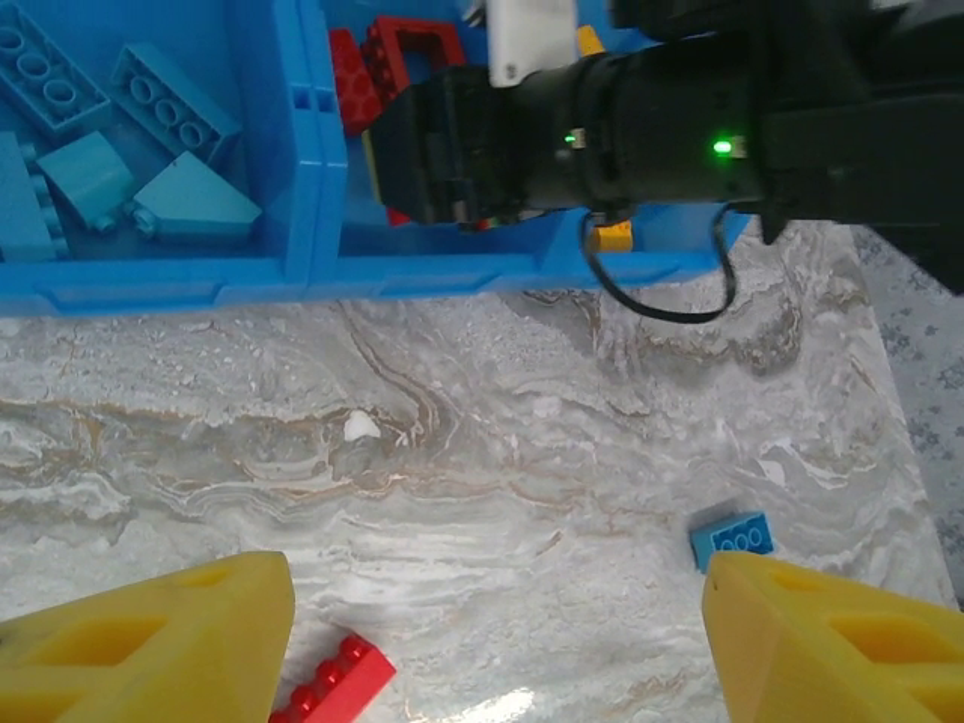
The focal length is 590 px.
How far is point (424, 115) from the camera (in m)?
0.26
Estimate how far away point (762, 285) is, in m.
0.56
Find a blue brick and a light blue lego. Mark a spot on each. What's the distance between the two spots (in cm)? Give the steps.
Blue brick: at (744, 533), depth: about 44.7 cm
Light blue lego: at (161, 98), depth: about 31.3 cm
Offset in the image plane: about 45.9 cm
Depth offset = 44.7 - 31.3 = 13.4 cm
Total distance = sqrt(offset in the image plane^2 + depth offset^2) = sqrt(45.9^2 + 13.4^2) = 47.8 cm
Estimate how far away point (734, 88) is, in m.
0.18
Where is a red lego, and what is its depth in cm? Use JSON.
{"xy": [347, 684], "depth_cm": 28.7}
